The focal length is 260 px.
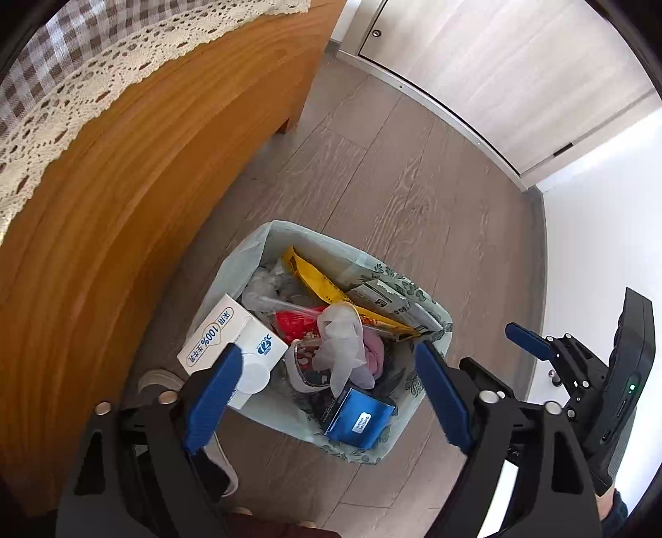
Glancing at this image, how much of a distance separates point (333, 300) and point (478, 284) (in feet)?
1.561

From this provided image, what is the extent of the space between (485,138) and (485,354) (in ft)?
2.468

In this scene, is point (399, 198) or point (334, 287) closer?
point (334, 287)

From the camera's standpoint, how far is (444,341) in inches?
11.27

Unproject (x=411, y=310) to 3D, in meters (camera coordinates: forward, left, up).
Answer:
(0.301, -0.104, -0.039)

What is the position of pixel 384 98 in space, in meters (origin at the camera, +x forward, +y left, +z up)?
(0.654, -0.184, 0.576)

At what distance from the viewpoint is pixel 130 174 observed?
0.140 m

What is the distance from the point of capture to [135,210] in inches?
6.74

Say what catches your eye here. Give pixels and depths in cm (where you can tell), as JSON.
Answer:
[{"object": "yellow wrapper", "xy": [318, 282], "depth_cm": 31.2}, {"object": "white plastic glove", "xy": [343, 343], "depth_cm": 27.3}, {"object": "pale green patterned bag", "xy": [430, 311], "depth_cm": 29.9}, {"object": "blue packet", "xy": [360, 418], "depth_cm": 23.6}, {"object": "white milk carton", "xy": [223, 335], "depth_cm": 17.2}, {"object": "white wall", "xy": [599, 228]}]

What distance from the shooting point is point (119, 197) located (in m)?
0.140

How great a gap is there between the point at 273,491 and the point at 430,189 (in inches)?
31.04

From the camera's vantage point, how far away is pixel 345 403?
238mm

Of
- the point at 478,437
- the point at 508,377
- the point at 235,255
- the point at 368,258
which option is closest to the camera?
the point at 478,437

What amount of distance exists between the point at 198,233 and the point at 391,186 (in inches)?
17.23

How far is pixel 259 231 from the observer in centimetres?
25.8

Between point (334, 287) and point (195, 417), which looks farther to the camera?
point (334, 287)

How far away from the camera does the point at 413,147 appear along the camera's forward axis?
24.76 inches

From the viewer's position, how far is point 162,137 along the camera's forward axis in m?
0.151
